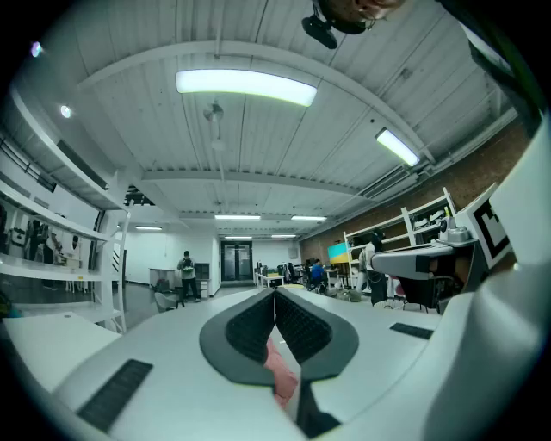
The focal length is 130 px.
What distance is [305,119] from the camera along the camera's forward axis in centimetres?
144.8

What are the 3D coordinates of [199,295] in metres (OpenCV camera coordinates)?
(-2.618, 2.639, 3.841)

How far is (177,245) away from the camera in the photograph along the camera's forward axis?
14.190 feet

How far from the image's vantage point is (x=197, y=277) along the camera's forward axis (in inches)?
164.83

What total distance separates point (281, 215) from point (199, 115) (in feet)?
12.313

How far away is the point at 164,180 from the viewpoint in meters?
1.959

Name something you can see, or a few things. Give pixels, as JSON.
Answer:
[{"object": "pink chair", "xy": [280, 372]}]

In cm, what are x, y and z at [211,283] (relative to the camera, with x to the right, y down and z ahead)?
(-235.2, 237.3, 435.5)

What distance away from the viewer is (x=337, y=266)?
15.352ft

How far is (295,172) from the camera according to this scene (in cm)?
252.6

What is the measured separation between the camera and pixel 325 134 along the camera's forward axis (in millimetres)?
1676

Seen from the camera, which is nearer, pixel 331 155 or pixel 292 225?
pixel 331 155

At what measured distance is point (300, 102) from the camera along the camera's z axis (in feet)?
3.177

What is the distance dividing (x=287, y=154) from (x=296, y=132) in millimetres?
455

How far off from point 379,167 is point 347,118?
5.321 feet

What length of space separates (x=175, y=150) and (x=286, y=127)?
1.773 m

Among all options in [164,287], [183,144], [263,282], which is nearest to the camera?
[183,144]

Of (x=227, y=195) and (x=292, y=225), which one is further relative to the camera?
(x=292, y=225)
